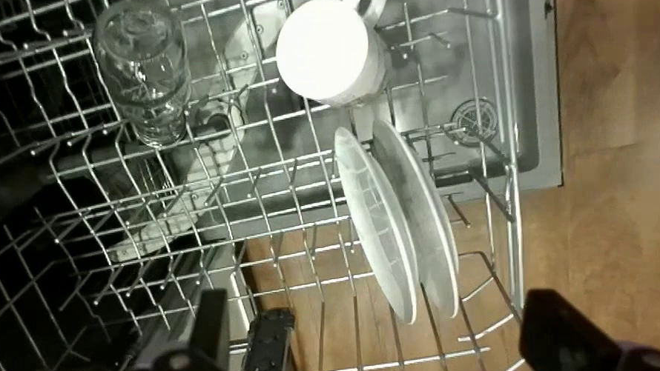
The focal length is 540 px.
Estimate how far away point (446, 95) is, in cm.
54.3
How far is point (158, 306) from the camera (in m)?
0.71
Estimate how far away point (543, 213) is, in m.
1.16
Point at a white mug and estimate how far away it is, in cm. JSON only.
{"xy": [325, 53], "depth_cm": 44.9}
